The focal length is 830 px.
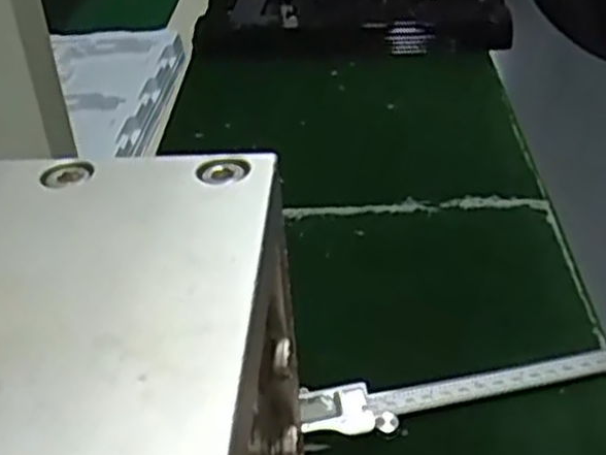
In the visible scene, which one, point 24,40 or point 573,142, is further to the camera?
point 573,142

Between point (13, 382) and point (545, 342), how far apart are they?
431mm

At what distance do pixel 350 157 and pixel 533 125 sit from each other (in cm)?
44.6

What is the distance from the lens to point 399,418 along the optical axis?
1.369 feet

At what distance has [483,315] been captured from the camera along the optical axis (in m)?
0.524

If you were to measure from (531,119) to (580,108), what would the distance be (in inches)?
2.53

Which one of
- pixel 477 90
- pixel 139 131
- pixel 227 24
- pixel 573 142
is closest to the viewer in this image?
pixel 139 131

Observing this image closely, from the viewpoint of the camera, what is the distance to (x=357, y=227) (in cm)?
56.2

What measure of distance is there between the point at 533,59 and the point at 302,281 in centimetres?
49.1

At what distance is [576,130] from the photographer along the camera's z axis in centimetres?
102.6

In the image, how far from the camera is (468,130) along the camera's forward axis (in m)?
0.673

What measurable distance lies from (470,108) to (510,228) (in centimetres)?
16.7

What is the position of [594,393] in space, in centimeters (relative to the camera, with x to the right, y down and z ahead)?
(15.3, 8.7, 43.2)

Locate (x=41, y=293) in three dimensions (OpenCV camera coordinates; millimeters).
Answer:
(-40, 10, 129)

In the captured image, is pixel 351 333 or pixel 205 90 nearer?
pixel 351 333

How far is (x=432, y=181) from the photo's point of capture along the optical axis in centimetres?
66.5

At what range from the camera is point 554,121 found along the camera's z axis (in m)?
1.018

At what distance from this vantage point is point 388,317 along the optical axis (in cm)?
54.0

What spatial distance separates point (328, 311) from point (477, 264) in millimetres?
103

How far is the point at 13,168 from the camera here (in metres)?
0.162

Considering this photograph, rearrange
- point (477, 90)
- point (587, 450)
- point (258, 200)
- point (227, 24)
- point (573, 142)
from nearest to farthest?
point (258, 200)
point (587, 450)
point (477, 90)
point (227, 24)
point (573, 142)

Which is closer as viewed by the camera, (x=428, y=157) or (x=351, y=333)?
(x=351, y=333)

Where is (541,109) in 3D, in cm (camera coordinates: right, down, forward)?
(29.4, -14.5, 100.5)
